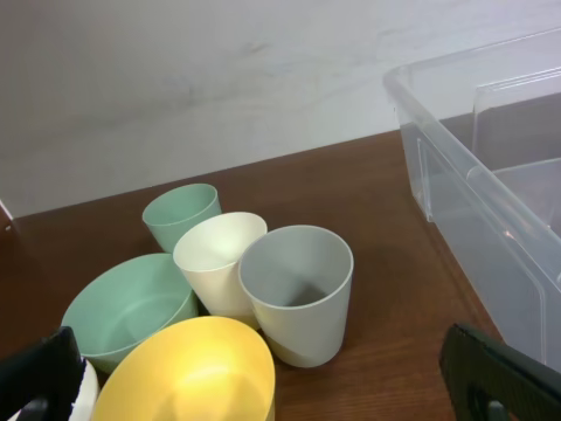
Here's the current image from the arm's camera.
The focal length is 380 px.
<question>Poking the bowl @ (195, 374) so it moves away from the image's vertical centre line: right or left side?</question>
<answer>right</answer>
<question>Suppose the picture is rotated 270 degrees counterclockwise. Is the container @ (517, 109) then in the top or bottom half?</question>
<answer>bottom</answer>
